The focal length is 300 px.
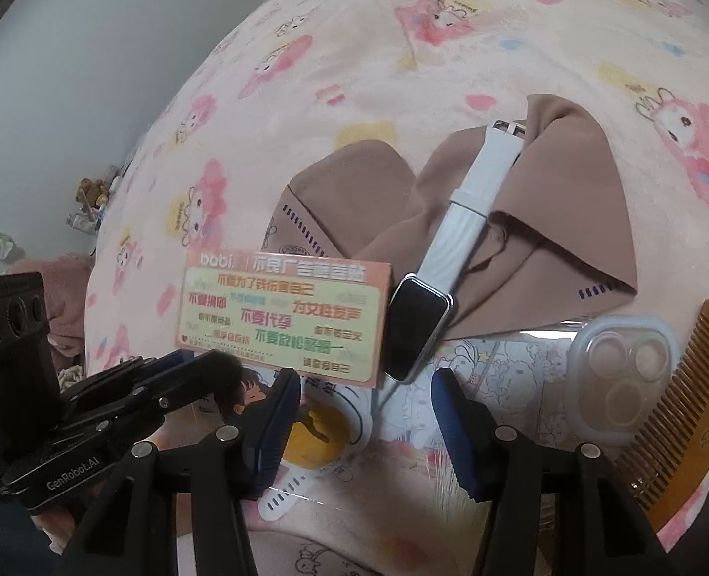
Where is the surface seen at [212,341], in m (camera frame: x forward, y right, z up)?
(0.135, -0.069, -0.026)

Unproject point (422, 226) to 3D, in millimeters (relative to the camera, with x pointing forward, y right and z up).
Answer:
(120, 27, 25)

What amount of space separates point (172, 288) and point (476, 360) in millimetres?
246

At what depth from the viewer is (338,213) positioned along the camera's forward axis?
0.447 ft

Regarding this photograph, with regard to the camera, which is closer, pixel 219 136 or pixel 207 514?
pixel 207 514

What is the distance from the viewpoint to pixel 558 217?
0.284 feet

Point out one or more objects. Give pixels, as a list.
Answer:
- grey wall (72, 56)

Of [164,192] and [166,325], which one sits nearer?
[166,325]

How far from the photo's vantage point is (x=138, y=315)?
25.9 cm

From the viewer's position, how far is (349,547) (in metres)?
0.11

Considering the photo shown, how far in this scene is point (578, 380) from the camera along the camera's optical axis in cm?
8.5

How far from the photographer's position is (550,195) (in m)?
0.09

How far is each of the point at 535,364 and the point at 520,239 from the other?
1.88 inches

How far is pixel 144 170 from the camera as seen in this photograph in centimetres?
39.1

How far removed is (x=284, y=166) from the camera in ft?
0.61

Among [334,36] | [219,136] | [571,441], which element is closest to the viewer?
[571,441]

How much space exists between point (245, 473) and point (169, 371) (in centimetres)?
7.8

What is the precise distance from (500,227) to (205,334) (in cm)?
14.0
